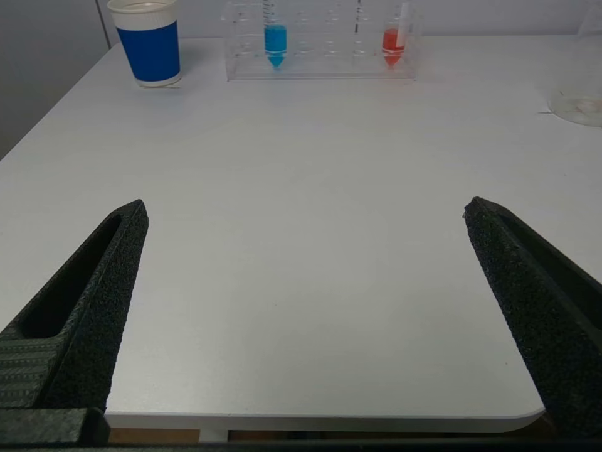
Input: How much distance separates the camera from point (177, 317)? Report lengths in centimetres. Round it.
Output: Close to 24 cm.
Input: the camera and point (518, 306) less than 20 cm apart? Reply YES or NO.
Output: YES
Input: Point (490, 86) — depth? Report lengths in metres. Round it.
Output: Close to 0.50 m.
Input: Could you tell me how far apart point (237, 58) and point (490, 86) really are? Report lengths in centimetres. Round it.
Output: About 32 cm apart.
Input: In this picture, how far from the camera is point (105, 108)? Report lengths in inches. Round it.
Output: The camera is 18 in from point (105, 108).
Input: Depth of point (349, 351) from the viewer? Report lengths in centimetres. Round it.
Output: That's 23 cm.
